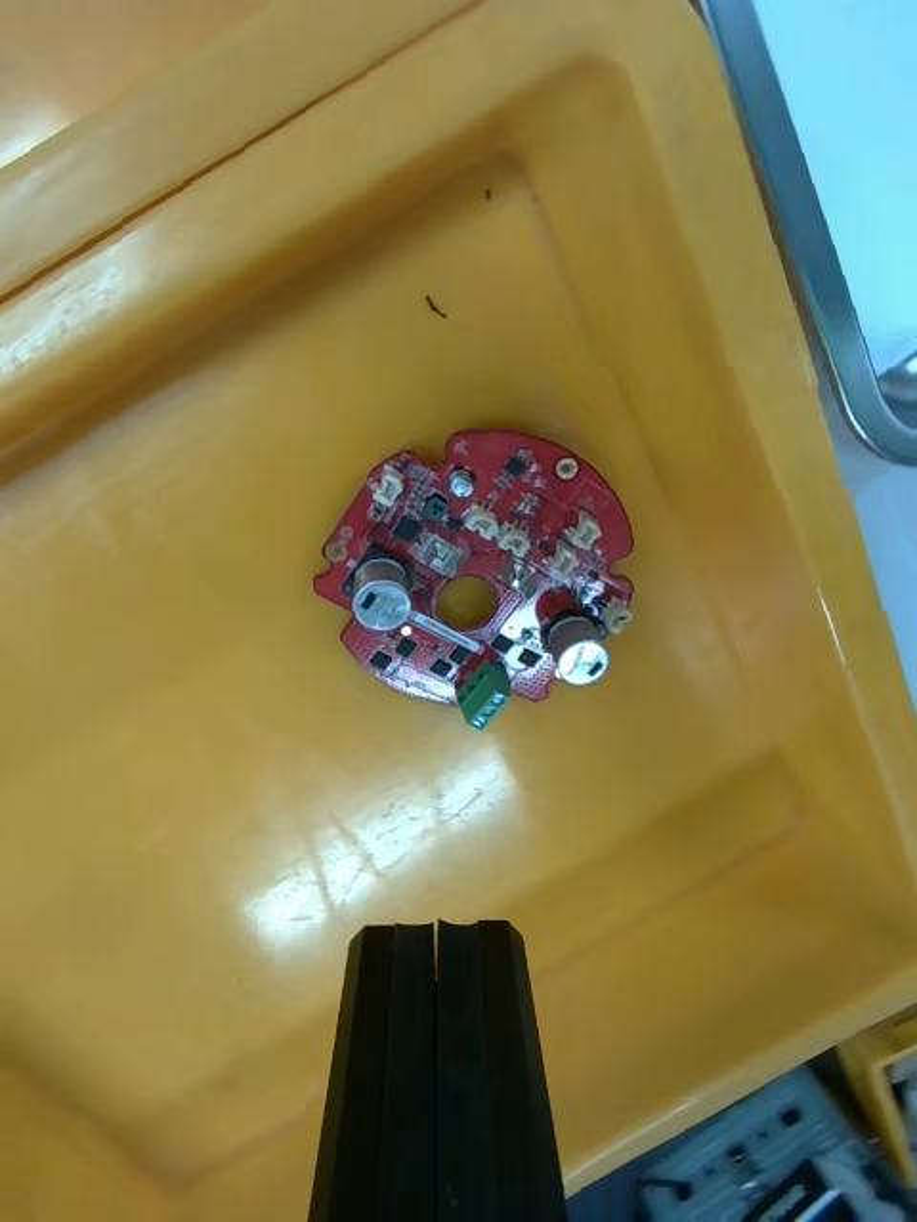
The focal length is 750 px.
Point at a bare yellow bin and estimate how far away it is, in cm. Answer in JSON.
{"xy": [539, 226], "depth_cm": 20.0}
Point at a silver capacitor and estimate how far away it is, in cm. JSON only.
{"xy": [381, 592], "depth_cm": 20.5}
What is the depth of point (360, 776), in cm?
25.1
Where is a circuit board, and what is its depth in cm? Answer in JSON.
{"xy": [545, 531], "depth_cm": 21.7}
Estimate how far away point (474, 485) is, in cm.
20.9
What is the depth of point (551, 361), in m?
0.21
